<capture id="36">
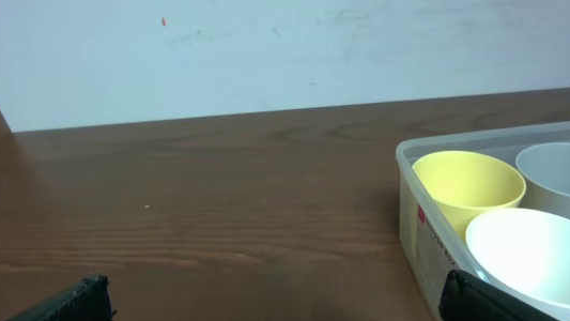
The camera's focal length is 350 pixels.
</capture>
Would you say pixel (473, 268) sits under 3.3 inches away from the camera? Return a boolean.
false
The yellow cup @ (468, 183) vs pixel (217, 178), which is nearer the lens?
the yellow cup @ (468, 183)
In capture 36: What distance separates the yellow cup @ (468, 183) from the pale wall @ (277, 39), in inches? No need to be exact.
14 inches
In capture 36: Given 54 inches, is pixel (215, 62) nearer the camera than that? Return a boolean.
true
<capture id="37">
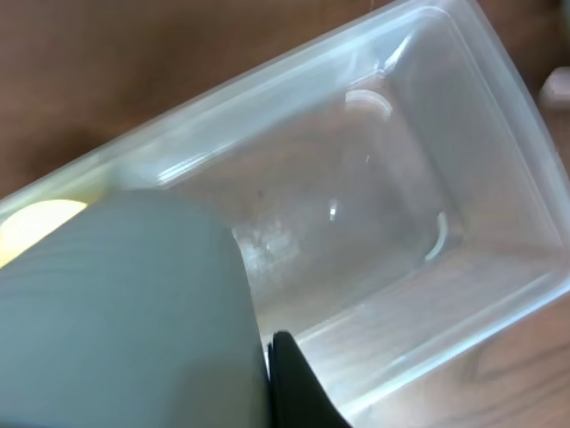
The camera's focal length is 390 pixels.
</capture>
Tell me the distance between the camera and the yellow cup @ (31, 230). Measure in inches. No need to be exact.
8 inches
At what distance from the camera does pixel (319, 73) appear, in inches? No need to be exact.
12 inches
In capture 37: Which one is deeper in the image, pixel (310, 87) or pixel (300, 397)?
pixel (310, 87)
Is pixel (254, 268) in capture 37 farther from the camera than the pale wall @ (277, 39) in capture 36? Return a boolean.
false
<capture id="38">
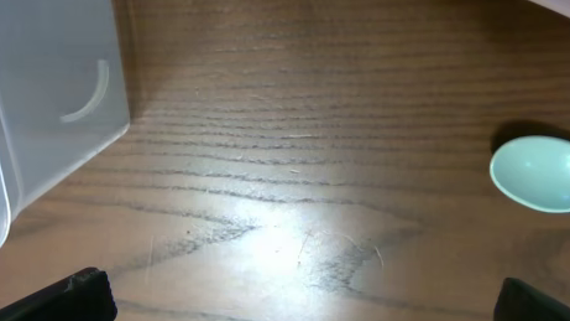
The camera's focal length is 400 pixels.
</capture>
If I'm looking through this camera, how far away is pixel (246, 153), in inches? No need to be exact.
8 inches
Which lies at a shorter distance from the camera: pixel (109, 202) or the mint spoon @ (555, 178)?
the mint spoon @ (555, 178)
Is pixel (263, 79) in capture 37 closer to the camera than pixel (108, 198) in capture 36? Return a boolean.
true
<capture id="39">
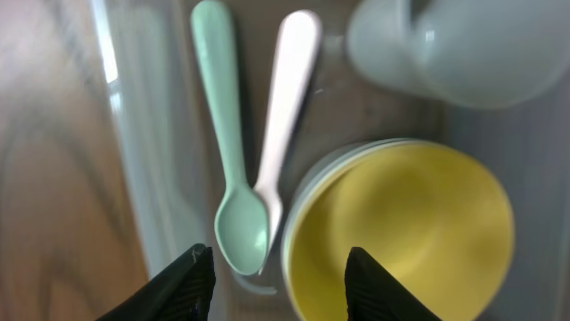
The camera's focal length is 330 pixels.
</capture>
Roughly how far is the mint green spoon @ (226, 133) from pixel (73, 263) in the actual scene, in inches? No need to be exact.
5 inches
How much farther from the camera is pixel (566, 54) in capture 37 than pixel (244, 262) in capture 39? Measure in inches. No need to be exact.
5 inches
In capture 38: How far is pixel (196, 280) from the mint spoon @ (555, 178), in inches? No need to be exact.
7 inches
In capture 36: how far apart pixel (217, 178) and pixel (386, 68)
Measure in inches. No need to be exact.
13 inches
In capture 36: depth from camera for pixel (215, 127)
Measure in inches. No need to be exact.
23 inches
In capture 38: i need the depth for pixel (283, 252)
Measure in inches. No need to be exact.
8 inches
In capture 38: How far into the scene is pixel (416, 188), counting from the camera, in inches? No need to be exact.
8 inches
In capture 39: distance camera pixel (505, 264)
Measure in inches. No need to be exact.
7 inches
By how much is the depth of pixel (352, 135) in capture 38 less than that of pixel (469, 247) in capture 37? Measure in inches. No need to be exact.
6 inches
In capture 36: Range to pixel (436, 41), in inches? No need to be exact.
21 inches
